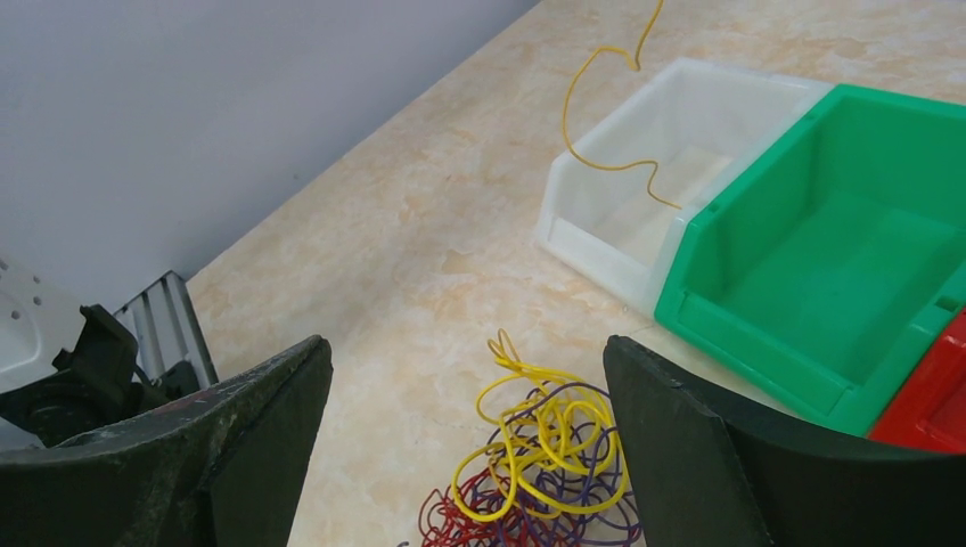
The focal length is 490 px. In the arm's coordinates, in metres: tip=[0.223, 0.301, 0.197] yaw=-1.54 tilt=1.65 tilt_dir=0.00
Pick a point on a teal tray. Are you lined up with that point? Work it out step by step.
Teal tray: pixel (813, 293)
Where the gripper would land if lowered vertically: (593, 528)
Error right in the picture ≈ 0.161 m
Error up in the picture ≈ 0.116 m
Picture right, in the arm's axes = (cos(yaw), sin(yaw)) = (cos(-1.54), sin(-1.54)) = (0.031, -1.000)
Picture up, in the arm's axes = (-sin(yaw), cos(yaw)) = (1.000, 0.031)
Move = error right * picture right + error up * picture up = 0.161 * (0.031, -1.000) + 0.116 * (1.000, 0.031) = (0.121, -0.157) m
Target = tip + move = (0.223, 0.301) + (0.121, -0.157) = (0.344, 0.144) m
Length of the move = sqrt(0.121^2 + (-0.157)^2) = 0.198 m
Lined up (within 0.02 m)? 0.198 >= 0.02, so no
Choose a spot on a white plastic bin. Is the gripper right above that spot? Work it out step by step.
White plastic bin: pixel (712, 111)
Where the gripper would land if lowered vertically: (593, 528)
Error right in the picture ≈ 0.152 m
Error up in the picture ≈ 0.271 m
Picture right, in the arm's axes = (cos(yaw), sin(yaw)) = (cos(-1.54), sin(-1.54)) = (0.031, -1.000)
Picture up, in the arm's axes = (-sin(yaw), cos(yaw)) = (1.000, 0.031)
Move = error right * picture right + error up * picture up = 0.152 * (0.031, -1.000) + 0.271 * (1.000, 0.031) = (0.276, -0.144) m
Target = tip + move = (0.223, 0.301) + (0.276, -0.144) = (0.499, 0.157) m
Length of the move = sqrt(0.276^2 + (-0.144)^2) = 0.311 m
Lined up (within 0.02 m)? 0.311 >= 0.02, so no
